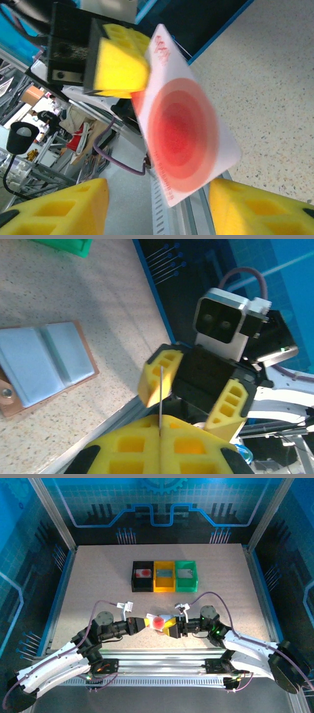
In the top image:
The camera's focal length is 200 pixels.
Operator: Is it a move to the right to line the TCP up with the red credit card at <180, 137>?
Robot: Yes
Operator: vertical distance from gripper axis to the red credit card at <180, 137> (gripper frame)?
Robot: 21 millimeters up
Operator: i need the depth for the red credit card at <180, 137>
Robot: 94 millimeters
